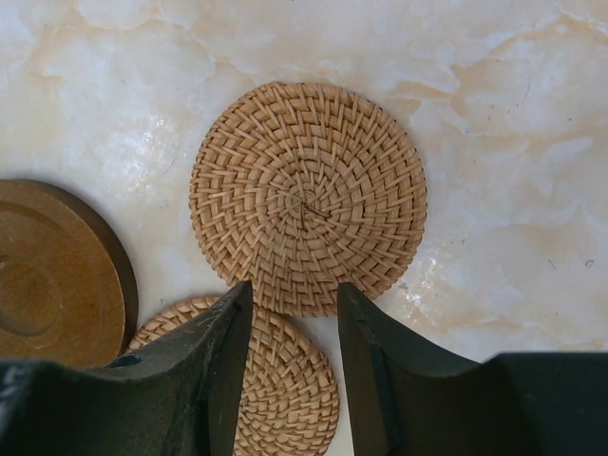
Hey, how wide's the tan woven coaster at x=309, y=185?
[A] 0.620 m
[B] 0.098 m
[C] 0.336 m
[D] 0.182 m
Answer:
B
Please compute the straight-line distance between the wooden coaster at x=68, y=289 and the tan woven coaster at x=309, y=185.
[A] 0.121 m
[B] 0.445 m
[C] 0.232 m
Answer:
A
